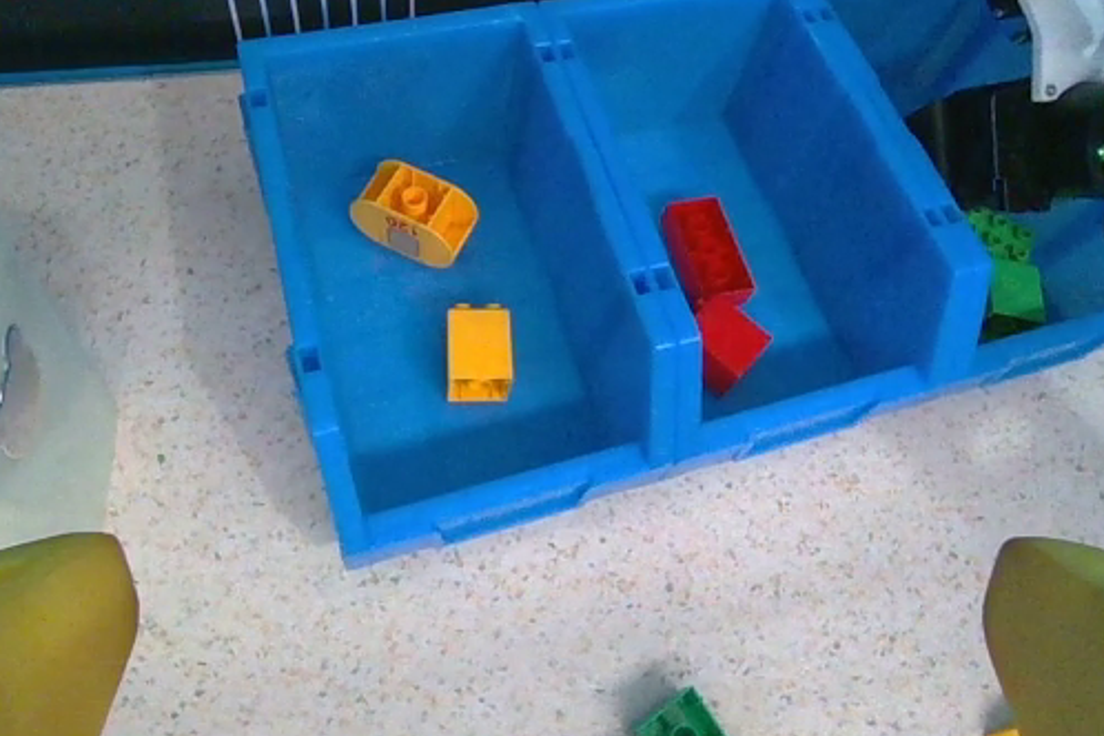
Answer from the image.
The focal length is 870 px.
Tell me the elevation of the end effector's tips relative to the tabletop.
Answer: 33.6cm.
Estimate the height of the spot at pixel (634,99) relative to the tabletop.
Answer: 3.6cm.
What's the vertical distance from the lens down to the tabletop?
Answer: 43.3cm.
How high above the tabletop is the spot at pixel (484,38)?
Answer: 10.5cm.
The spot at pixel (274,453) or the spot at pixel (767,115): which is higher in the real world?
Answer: The spot at pixel (767,115).
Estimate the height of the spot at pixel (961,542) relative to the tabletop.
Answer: 0.0cm.
